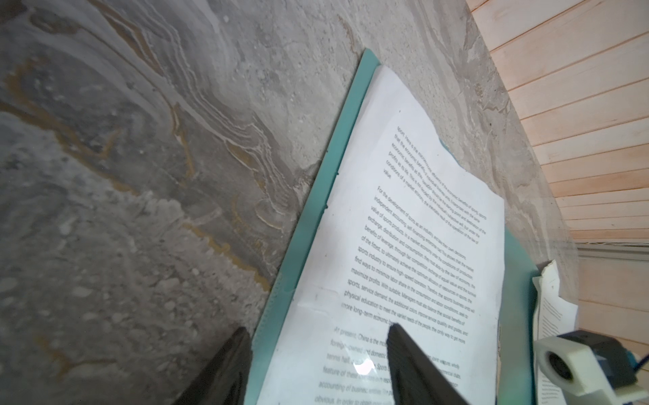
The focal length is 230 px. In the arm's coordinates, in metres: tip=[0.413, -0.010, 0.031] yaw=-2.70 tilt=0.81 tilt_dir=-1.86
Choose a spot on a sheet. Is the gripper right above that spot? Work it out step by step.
Sheet: pixel (406, 262)
Where the gripper would land: (292, 324)
Error right in the image ≈ 0.093 m
Error up in the image ≈ 0.021 m
Image right, in the arm's axes = (cos(yaw), sin(yaw)) = (cos(-2.70), sin(-2.70)) = (-0.904, -0.427)
Image up, in the arm's axes = (-sin(yaw), cos(yaw)) = (0.427, -0.904)
Move = error right × image right + error up × image up = 0.093 × (-0.904, -0.427) + 0.021 × (0.427, -0.904) = (-0.075, -0.059) m
Target = tip + move = (0.413, -0.010) + (-0.075, -0.059) = (0.338, -0.069) m
Distance to move = √((-0.075)² + (-0.059)²) = 0.095 m
Lined up (within 0.02 m)? 0.095 ≥ 0.02, so no
